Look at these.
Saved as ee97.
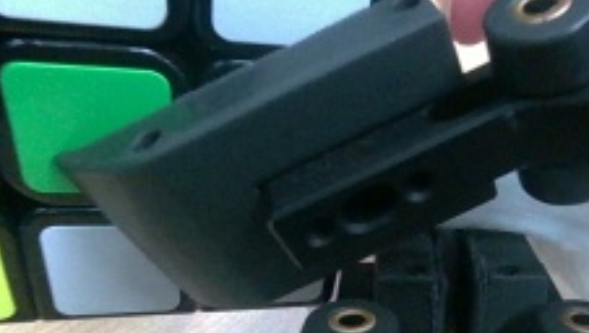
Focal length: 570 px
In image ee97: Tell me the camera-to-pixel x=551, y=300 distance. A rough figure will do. 8 cm
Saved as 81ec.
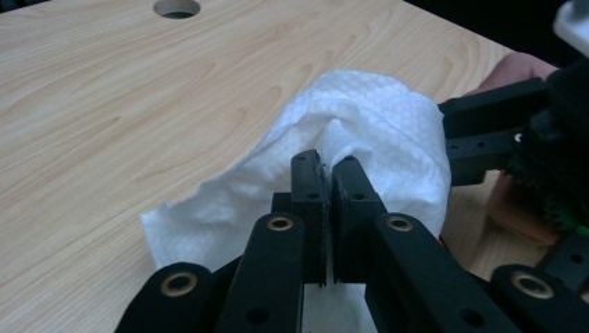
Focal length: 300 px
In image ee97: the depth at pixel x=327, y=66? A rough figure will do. 4 cm
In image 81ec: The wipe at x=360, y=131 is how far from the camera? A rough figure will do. 11 cm
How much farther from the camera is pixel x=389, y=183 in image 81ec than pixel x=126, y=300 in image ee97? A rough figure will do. 4 cm
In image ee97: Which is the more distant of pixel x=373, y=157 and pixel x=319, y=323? pixel x=319, y=323
